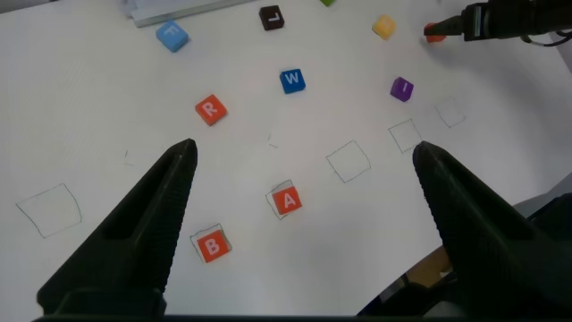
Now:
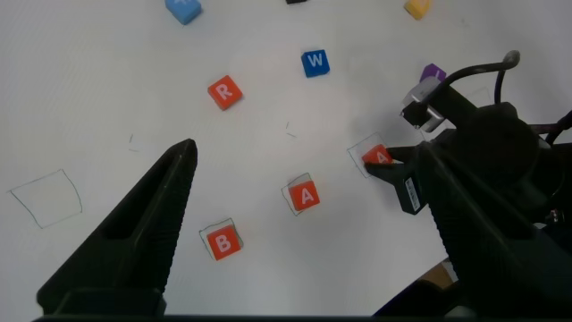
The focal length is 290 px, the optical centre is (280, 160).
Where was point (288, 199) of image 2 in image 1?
[272, 204]
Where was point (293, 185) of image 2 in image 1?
[276, 191]
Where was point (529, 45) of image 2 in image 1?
[489, 58]
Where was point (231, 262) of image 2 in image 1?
[220, 264]
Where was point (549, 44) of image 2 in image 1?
[506, 57]
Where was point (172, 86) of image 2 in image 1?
[163, 106]
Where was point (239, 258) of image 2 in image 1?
[227, 260]
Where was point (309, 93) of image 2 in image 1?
[288, 108]
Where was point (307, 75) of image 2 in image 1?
[286, 92]
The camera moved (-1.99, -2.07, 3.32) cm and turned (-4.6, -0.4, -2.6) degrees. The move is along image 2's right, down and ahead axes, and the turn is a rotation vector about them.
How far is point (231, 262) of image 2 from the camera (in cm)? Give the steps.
In image 1: (220, 264)
Lens distortion: small
Without the rotation = (220, 264) rotated by (4.6, 0.4, 2.6) degrees = (220, 236)
Disparity in y = 236 - 262 = -26 px
Pixels from centre = 236 - 160 = 76 px
Depth = (focal length * move down - pixels from centre * move ahead) / disparity = (290 * (-2.07) - 76 * 3.32) / (-26) = (-600.3 - 252.32) / (-26) = -852.62 / (-26) = 32.8 cm
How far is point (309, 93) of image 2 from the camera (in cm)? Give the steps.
In image 1: (288, 108)
Lens distortion: small
Without the rotation = (288, 108) rotated by (4.6, 0.4, 2.6) degrees = (293, 84)
Disparity in x = 293 - 309 = -16 px
Pixels from centre = 293 - 280 = 13 px
Depth = (focal length * move right - pixels from centre * move ahead) / disparity = (290 * (-1.99) - 13 * 3.32) / (-16) = (-577.1 - 43.16) / (-16) = -620.26 / (-16) = 38.8 cm
